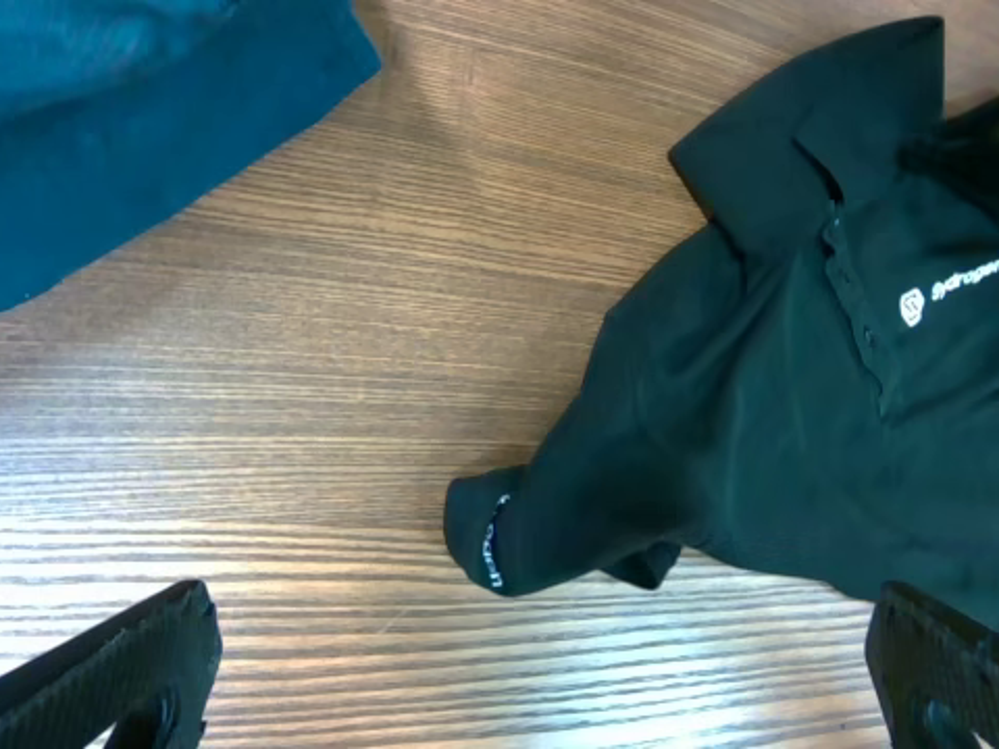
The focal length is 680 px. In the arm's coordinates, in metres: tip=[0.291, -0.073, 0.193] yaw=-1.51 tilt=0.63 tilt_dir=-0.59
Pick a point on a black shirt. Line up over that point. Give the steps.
Black shirt: pixel (868, 415)
Going straight down, the gripper lands at: (344, 468)
Offset right in the image ≈ 0.295 m
Offset up in the image ≈ 0.022 m
Image right, in the arm's axes = (cos(yaw), sin(yaw)) = (cos(-1.51), sin(-1.51)) = (0.061, -0.998)
Image up, in the arm's axes = (-sin(yaw), cos(yaw)) = (0.998, 0.061)
Move = offset right × image right + offset up × image up = 0.295 × (0.061, -0.998) + 0.022 × (0.998, 0.061) = (0.040, -0.293) m
Target = tip + move = (0.291, -0.073) + (0.040, -0.293) = (0.331, -0.366) m
Distance to move = √(0.040² + (-0.293)²) = 0.296 m
Lined up before moving (within 0.02 m)? 0.296 ≥ 0.02, so no
